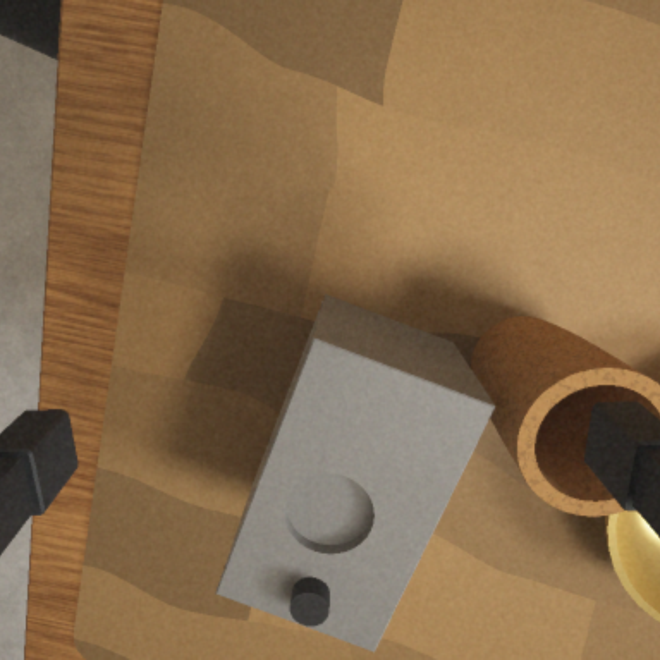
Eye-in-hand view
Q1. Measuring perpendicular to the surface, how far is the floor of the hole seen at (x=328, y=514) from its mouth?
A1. ~0.5 centimeters.

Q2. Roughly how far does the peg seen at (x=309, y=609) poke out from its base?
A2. ~0.7 centimeters.

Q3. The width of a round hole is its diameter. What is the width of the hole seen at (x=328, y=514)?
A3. ~2.8 centimeters.

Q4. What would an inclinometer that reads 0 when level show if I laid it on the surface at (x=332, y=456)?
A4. ~0°.

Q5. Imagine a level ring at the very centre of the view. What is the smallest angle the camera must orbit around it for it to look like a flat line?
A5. ~76°.

